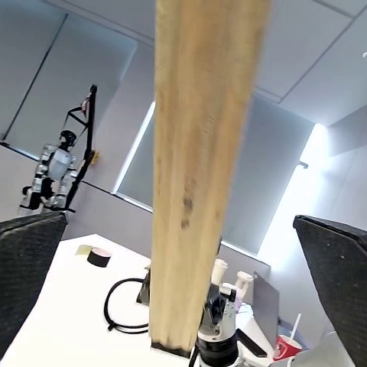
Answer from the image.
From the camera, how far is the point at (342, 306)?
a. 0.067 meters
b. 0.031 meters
a. 0.067 meters
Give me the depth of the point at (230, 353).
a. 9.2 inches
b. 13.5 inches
b. 13.5 inches
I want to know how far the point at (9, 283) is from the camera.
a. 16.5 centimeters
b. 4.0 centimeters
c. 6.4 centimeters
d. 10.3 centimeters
c. 6.4 centimeters
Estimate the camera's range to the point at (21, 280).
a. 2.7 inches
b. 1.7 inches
a. 2.7 inches
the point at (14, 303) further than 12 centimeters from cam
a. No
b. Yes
a. No
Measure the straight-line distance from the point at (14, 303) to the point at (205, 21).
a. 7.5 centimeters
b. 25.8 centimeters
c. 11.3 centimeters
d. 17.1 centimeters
c. 11.3 centimeters
